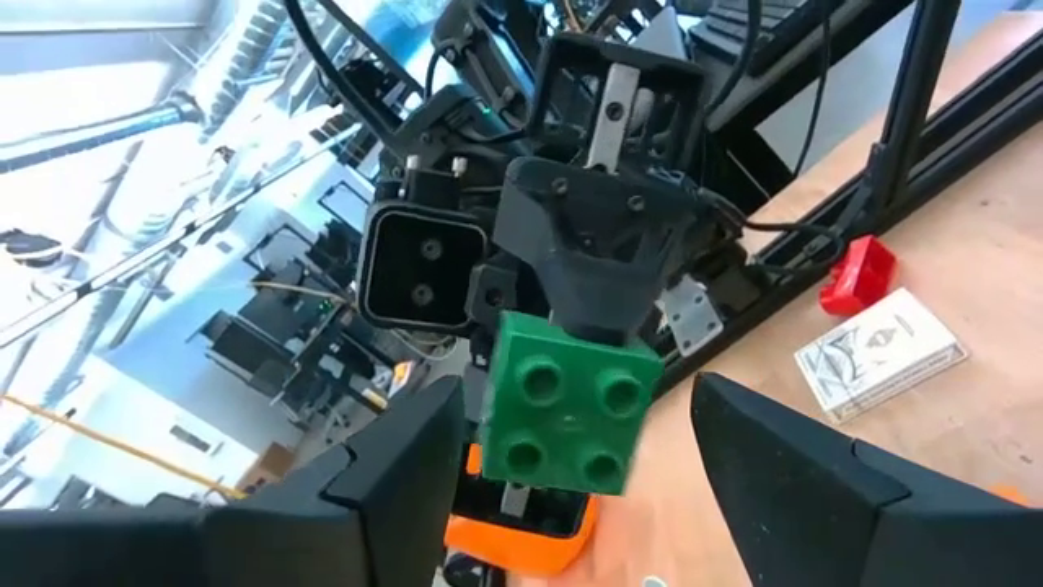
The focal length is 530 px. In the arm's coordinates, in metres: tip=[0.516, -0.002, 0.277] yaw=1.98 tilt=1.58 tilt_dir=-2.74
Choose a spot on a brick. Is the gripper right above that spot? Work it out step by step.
Brick: at (563, 400)
Where the gripper would land: (574, 391)
Error right in the image ≈ 0.000 m
Error up in the image ≈ -0.009 m
Image right, in the arm's axes = (cos(yaw), sin(yaw)) = (cos(1.98), sin(1.98)) = (-0.398, 0.917)
Image up, in the arm's axes = (-sin(yaw), cos(yaw)) = (-0.917, -0.398)
Move = error right * image right + error up * image up = 0.000 * (-0.398, 0.917) + (-0.009) * (-0.917, -0.398) = (0.008, 0.004) m
Goal = tip + move = (0.516, -0.002) + (0.008, 0.004) = (0.524, 0.002) m
Length of the move = sqrt(0.008^2 + 0.004^2) = 0.009 m
Lined up (within 0.02 m)? 0.009 < 0.02, so yes
